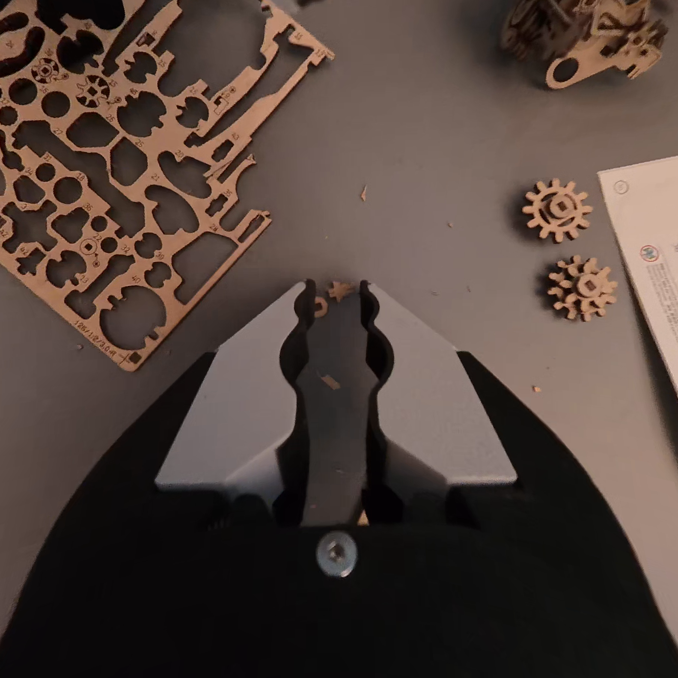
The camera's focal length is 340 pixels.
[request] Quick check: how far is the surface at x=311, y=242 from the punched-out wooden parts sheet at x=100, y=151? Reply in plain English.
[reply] Straight-line distance, the surface at x=311, y=242 to the punched-out wooden parts sheet at x=100, y=151: 0.109 meters.
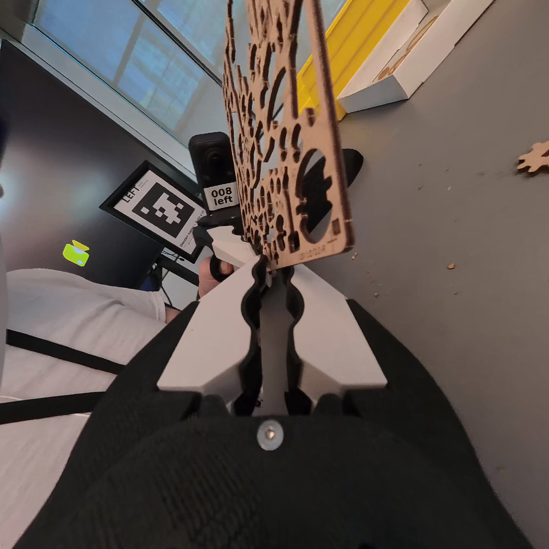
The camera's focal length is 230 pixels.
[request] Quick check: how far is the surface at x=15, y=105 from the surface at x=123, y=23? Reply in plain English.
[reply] Straight-line distance, the surface at x=15, y=105 to the surface at x=123, y=23: 1.753 meters.
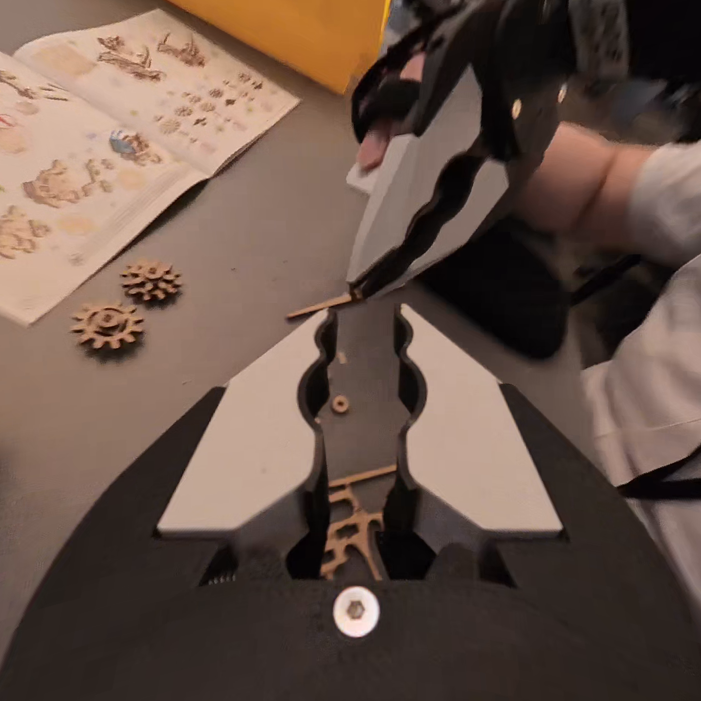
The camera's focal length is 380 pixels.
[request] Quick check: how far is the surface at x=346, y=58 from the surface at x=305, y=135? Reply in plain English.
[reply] Straight-line distance, the surface at x=346, y=58 to the surface at x=305, y=135: 0.099 meters.
